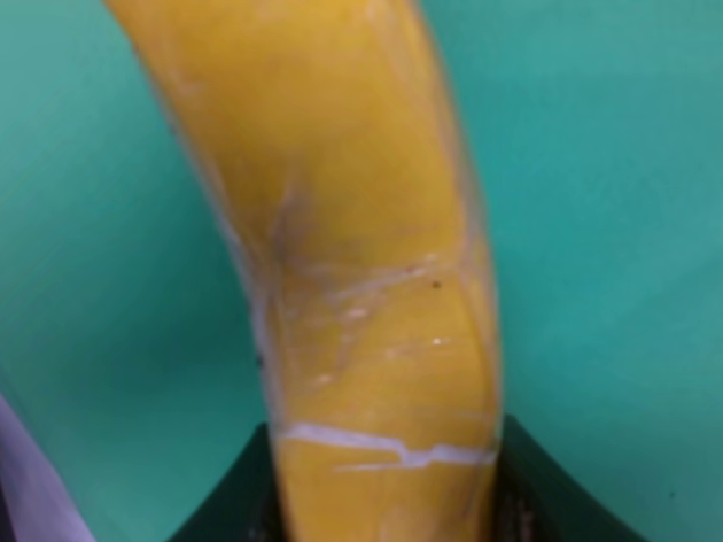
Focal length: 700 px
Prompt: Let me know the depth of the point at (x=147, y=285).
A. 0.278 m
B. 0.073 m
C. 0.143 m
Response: A.

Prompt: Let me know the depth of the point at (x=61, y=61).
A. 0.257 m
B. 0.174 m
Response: A.

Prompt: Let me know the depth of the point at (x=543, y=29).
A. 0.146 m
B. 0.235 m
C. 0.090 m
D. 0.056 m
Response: B.

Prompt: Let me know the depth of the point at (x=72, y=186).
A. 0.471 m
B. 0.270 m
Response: B.

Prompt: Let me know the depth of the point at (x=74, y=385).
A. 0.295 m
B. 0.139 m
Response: A.

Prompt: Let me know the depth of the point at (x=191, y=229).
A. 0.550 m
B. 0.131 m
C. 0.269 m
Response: C.

